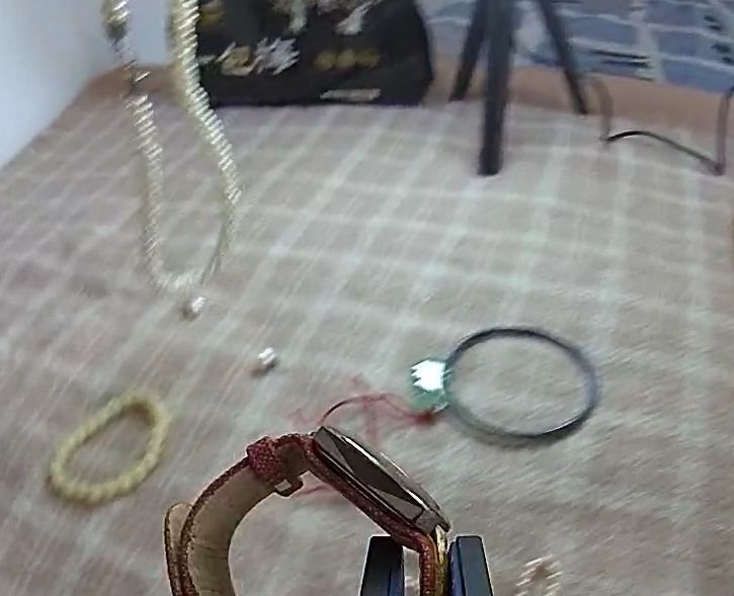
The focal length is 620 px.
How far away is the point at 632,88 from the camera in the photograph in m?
0.517

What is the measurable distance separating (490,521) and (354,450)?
0.125 metres

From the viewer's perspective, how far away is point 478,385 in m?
0.273

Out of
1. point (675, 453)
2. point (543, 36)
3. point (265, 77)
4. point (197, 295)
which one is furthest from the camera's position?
point (543, 36)

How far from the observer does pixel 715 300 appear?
0.972 ft

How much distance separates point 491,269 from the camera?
0.333m

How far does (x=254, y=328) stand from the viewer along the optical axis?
32.1cm

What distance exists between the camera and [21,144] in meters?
0.596

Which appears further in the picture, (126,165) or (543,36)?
(543,36)

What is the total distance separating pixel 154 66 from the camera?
69.1cm

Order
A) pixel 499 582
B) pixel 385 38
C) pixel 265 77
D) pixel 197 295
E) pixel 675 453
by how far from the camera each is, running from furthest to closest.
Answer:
pixel 265 77 → pixel 385 38 → pixel 197 295 → pixel 675 453 → pixel 499 582

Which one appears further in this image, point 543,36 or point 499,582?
point 543,36

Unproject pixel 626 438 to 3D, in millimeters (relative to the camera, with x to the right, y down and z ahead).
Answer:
(107, 57, 238)

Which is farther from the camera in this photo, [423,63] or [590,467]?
[423,63]

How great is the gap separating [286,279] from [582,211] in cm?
18.4

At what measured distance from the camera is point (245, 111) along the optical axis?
553 millimetres

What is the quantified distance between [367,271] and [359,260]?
0.037ft

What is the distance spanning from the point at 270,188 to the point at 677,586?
0.351 m

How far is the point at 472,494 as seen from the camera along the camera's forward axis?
9.05 inches

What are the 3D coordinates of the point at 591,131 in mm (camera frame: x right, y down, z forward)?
(171, -135, 455)

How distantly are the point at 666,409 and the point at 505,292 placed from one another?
0.105m

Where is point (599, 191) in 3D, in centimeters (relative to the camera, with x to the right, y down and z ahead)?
(15.0, -7.3, 38.6)

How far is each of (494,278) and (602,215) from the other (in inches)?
3.75
